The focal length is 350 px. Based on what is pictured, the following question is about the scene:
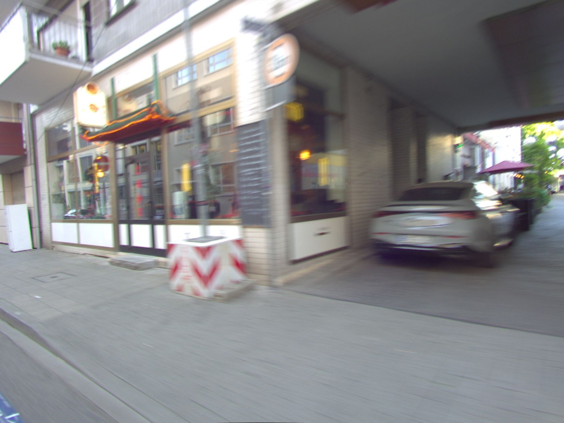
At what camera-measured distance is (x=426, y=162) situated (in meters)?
11.9

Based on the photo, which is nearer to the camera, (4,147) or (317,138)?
(317,138)

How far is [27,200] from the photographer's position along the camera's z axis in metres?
11.4

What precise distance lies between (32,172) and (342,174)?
33.2 feet

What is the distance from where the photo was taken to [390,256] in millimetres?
6640

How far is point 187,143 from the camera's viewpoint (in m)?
6.86

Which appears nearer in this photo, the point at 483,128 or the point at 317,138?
the point at 317,138

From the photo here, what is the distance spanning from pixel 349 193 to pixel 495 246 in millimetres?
2560

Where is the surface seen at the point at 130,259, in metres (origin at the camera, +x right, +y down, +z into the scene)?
(-3.28, 1.01, 7.46)

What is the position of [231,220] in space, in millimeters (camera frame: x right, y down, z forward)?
(-833, 141, 5750)

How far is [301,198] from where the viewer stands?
5.84m

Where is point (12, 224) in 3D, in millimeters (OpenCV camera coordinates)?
(-8664, 389, 10835)

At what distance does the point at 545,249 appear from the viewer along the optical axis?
7.34 meters

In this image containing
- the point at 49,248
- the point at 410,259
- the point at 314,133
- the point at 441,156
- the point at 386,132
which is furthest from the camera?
the point at 441,156

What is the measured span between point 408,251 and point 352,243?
1.52 metres

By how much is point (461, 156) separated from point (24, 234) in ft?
56.9

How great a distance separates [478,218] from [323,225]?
2905 millimetres

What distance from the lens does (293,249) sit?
5488 millimetres

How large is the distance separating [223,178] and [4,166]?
11.8 meters

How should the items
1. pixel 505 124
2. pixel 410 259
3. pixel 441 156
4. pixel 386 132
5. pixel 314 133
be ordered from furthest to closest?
1. pixel 505 124
2. pixel 441 156
3. pixel 386 132
4. pixel 314 133
5. pixel 410 259

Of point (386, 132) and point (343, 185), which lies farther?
point (386, 132)

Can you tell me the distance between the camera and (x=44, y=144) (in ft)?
34.9

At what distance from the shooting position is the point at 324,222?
626cm
